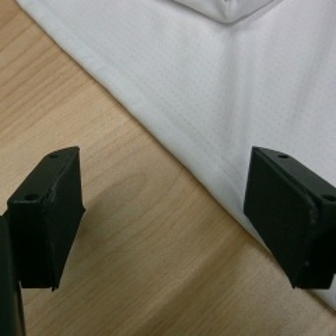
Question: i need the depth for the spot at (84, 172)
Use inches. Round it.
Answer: 5in

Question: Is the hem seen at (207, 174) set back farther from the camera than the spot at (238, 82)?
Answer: no

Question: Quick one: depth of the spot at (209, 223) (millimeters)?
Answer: 111mm

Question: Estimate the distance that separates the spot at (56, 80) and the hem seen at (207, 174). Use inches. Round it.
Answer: 3in

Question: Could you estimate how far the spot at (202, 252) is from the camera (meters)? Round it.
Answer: 0.11m

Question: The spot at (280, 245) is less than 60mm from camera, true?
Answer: no

